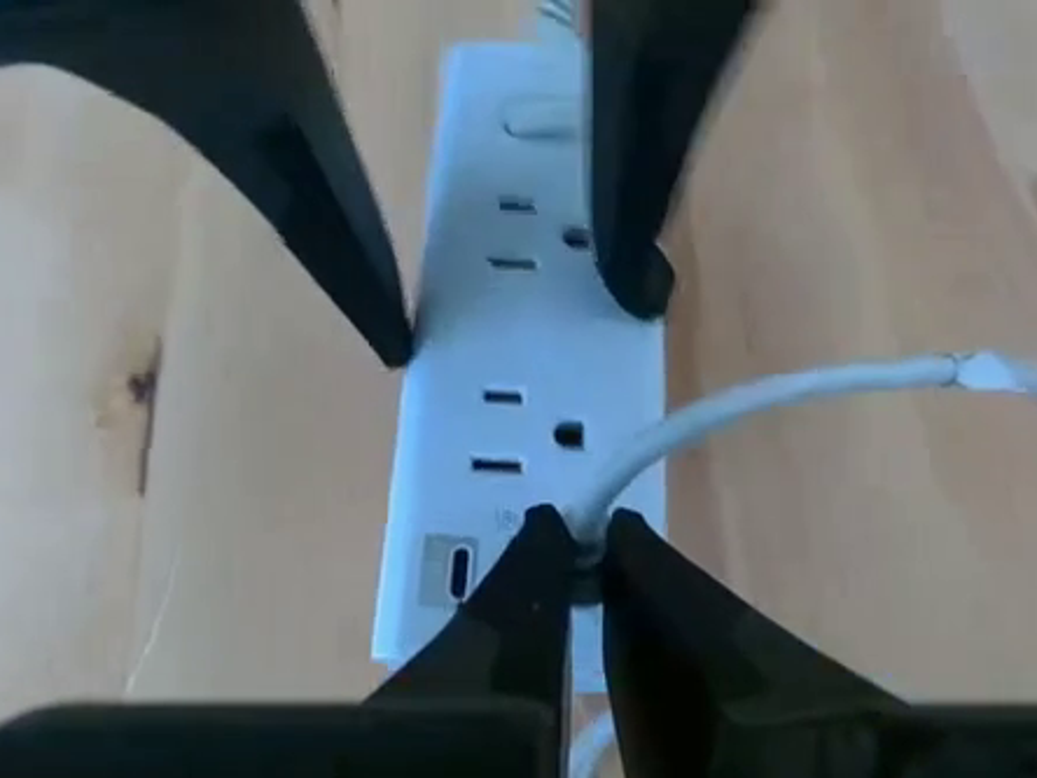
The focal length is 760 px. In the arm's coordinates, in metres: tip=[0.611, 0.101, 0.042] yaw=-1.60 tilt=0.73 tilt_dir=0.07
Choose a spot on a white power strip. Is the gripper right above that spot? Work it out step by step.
White power strip: pixel (536, 370)
Where the gripper would land: (587, 590)
Offset right in the picture ≈ -0.008 m
Offset up in the picture ≈ 0.033 m
Picture right, in the arm's axes = (cos(yaw), sin(yaw)) = (cos(-1.60), sin(-1.60)) = (-0.029, -1.000)
Picture up, in the arm's axes = (-sin(yaw), cos(yaw)) = (1.000, -0.029)
Move = offset right · picture right + offset up · picture up = -0.008 · (-0.029, -1.000) + 0.033 · (1.000, -0.029) = (0.033, 0.007) m
Target = tip + move = (0.611, 0.101) + (0.033, 0.007) = (0.644, 0.108) m
Distance to move = √(0.033² + 0.007²) = 0.034 m
Lined up (within 0.02 m)? 0.034 ≥ 0.02, so no
